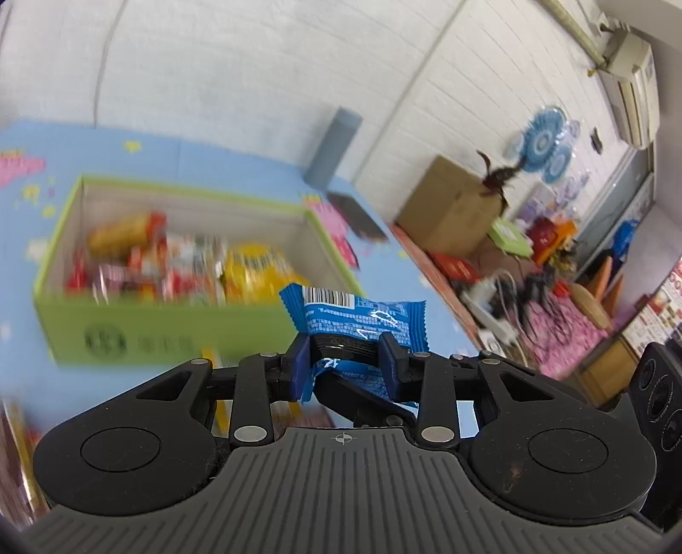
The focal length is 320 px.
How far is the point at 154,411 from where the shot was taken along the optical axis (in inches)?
2.33

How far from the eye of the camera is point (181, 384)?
8.1 centimetres

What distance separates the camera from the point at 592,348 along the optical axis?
4.193 ft

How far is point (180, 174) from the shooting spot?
0.472 metres

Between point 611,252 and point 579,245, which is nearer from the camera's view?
point 579,245

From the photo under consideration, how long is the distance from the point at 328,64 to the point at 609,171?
1998mm

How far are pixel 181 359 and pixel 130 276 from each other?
86 millimetres

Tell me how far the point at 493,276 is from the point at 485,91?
55.1 centimetres

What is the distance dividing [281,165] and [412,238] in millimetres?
452

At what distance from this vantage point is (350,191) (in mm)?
764

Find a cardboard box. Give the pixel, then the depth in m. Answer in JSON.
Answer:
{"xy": [452, 209], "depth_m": 0.850}

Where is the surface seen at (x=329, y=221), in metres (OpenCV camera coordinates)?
(-0.035, -0.088, 0.601)

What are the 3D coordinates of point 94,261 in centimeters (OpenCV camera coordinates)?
(-25.0, -0.6, 24.0)

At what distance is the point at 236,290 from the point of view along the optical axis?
30.4 cm

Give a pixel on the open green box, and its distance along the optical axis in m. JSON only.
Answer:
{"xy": [128, 337], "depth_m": 0.190}

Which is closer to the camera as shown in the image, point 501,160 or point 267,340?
point 267,340

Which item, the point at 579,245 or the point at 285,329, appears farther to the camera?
the point at 579,245

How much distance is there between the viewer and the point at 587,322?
1.431 m

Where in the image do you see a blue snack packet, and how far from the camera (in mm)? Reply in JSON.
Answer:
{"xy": [362, 324], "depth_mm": 160}

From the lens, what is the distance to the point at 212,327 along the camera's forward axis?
223 millimetres
